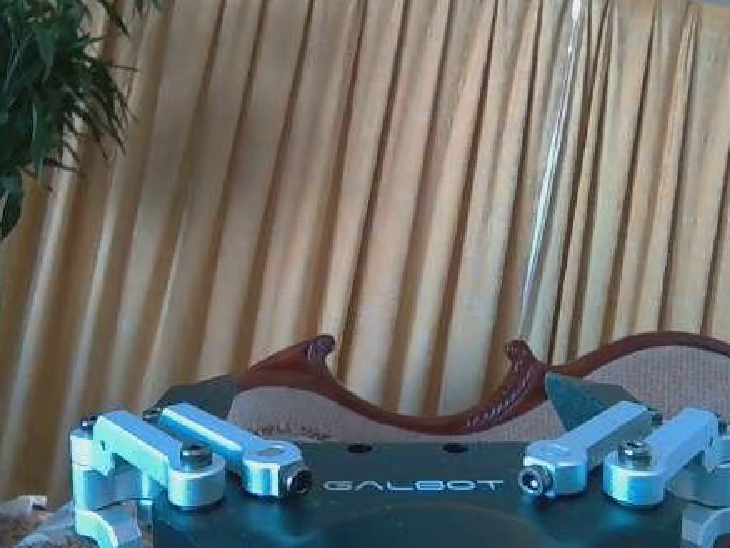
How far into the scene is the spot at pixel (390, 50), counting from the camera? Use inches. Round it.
About 96 in
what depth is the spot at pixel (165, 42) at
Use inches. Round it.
About 94 in
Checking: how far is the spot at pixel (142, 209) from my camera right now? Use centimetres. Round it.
About 239 cm
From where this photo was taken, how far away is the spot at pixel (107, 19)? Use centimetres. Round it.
About 235 cm
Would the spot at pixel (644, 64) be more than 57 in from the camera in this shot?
Yes
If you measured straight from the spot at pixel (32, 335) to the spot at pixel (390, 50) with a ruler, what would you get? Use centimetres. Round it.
About 167 cm
